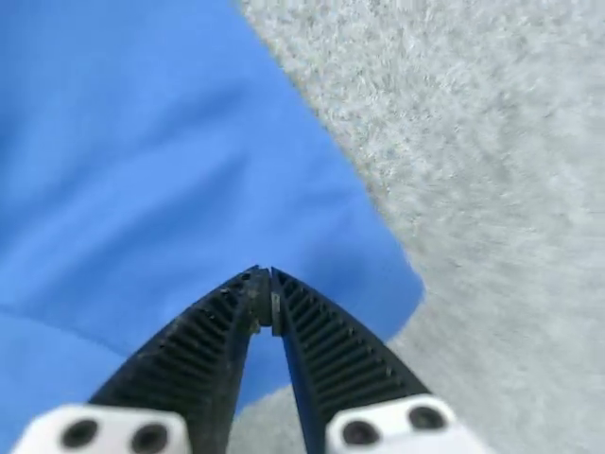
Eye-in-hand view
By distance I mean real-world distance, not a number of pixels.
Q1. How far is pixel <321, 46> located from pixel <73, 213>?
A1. 0.119 metres

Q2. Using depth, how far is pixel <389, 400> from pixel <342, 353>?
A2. 0.017 metres

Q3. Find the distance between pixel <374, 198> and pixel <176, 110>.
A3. 0.095 metres

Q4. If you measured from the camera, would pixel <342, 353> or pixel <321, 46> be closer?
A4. pixel <342, 353>

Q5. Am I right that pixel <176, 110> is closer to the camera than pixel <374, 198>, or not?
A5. yes

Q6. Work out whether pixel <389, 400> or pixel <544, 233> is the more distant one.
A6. pixel <544, 233>

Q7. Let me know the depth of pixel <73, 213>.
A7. 0.169 metres

